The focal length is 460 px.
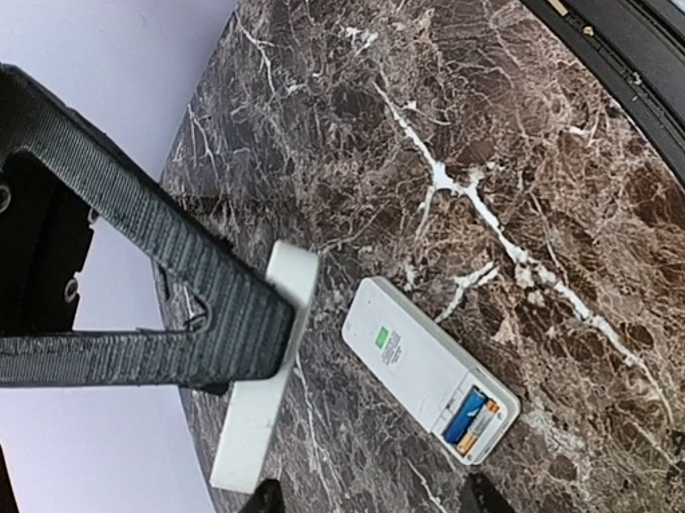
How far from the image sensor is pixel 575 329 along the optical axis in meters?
0.211

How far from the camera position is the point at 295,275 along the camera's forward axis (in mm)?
85

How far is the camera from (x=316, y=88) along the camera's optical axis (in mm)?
387

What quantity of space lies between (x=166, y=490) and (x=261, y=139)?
0.545 metres

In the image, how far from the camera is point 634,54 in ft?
0.583

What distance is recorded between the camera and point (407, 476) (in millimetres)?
303

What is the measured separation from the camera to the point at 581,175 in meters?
0.208

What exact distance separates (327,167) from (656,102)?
25.6cm

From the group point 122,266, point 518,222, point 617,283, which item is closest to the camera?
point 617,283

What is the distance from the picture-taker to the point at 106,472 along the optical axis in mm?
586

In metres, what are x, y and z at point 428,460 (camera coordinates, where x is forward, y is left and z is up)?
(0.287, -0.058, -0.139)

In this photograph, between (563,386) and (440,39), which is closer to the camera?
(563,386)

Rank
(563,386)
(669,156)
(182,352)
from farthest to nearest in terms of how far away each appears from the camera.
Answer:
(563,386) → (669,156) → (182,352)

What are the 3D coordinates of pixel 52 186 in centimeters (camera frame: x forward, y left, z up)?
(8.5, 6.3, 1.5)

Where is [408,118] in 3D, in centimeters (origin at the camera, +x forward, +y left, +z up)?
(30.2, -4.5, 9.4)

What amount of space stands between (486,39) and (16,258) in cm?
26.5

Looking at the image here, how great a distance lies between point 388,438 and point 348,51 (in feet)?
1.003

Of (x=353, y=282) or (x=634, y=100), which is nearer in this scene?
(x=634, y=100)

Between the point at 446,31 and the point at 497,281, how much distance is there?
6.51 inches

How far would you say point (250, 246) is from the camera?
18.82 inches

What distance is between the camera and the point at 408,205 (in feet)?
0.992

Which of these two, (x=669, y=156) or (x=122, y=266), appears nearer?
(x=669, y=156)

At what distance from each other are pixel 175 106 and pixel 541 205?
68.5 centimetres
